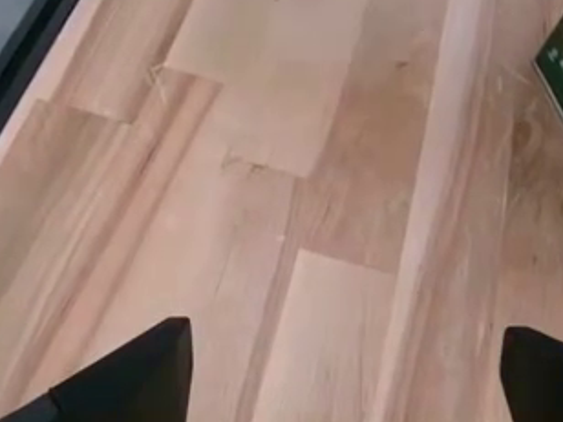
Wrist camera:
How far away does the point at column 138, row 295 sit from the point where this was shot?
Roughly 23.9 centimeters

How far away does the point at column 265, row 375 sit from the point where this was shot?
Roughly 22.9 centimeters

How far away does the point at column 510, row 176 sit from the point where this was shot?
Roughly 28.7 centimeters

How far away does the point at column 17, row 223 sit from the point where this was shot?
Roughly 24.8 centimeters

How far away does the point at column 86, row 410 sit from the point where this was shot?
Roughly 6.9 centimeters

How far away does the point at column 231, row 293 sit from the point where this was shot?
Roughly 24.3 centimeters

